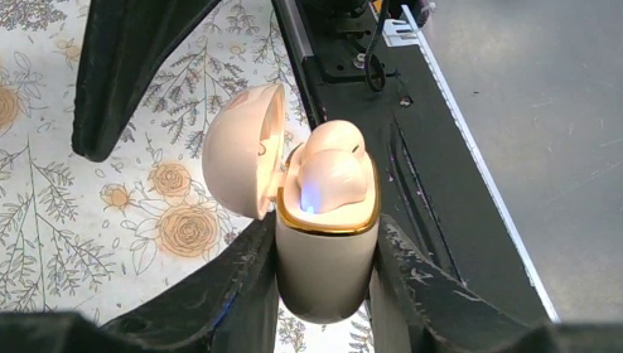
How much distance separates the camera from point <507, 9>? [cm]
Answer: Around 58.3 cm
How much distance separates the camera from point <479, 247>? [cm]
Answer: Around 41.6 cm
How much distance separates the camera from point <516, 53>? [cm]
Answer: Around 54.7 cm
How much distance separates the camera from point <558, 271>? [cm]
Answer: Around 42.2 cm
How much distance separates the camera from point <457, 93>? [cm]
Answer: Around 49.8 cm
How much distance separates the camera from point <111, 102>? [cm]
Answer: Around 11.3 cm
